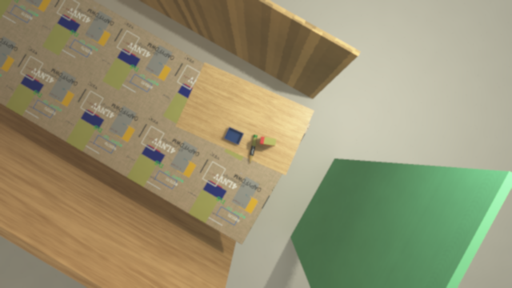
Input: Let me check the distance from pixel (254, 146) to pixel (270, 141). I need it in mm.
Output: 98
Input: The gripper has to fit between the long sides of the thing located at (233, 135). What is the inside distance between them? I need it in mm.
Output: 49
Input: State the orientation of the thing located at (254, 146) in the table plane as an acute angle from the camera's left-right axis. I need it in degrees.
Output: 79
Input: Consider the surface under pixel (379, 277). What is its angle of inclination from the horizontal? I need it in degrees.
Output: 90
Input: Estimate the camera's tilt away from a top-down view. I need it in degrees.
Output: 2
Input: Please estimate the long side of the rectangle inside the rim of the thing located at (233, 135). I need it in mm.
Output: 62
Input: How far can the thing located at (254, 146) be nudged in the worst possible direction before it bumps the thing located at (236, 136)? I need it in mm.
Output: 41
